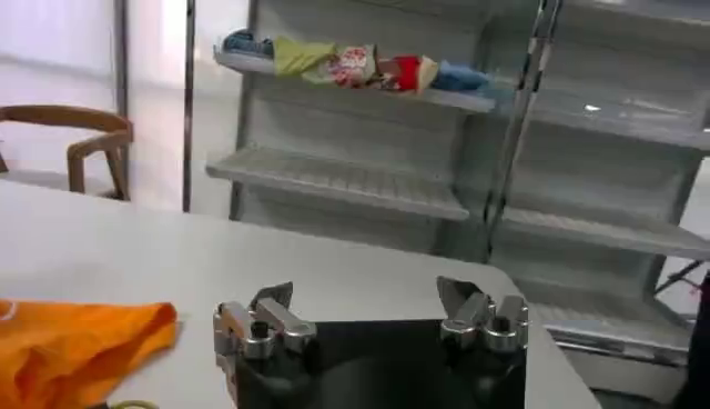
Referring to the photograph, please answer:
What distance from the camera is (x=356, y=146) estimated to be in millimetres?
1551

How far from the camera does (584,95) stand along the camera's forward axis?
123.0cm

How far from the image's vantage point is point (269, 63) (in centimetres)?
113.1

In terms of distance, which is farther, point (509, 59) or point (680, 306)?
point (680, 306)

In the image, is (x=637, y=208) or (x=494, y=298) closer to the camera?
(x=494, y=298)

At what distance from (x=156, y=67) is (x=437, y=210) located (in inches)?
58.84

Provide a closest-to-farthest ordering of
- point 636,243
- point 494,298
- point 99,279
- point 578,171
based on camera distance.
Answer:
point 99,279 → point 494,298 → point 636,243 → point 578,171

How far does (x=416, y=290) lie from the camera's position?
1.832 ft

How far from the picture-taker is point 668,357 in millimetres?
1288

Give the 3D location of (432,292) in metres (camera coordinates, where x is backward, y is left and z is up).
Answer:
(-0.560, -0.111, -0.123)

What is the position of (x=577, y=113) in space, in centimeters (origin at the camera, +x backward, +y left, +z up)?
(-110.3, -66.0, 29.5)

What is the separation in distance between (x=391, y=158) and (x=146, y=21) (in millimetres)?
1299

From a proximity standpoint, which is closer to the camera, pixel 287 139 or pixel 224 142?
pixel 224 142

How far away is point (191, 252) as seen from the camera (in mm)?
549

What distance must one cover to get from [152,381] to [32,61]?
2.223 meters

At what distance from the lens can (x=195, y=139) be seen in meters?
1.156

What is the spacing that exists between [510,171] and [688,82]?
740 millimetres

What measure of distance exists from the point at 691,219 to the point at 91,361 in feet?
6.542

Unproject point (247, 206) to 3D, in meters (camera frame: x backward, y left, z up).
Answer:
(-1.625, 0.493, 0.024)

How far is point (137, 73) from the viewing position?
175.6 centimetres

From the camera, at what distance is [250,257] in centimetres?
56.5

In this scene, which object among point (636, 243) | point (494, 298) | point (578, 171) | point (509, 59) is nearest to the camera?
point (494, 298)

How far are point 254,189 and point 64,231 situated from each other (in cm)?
106.5
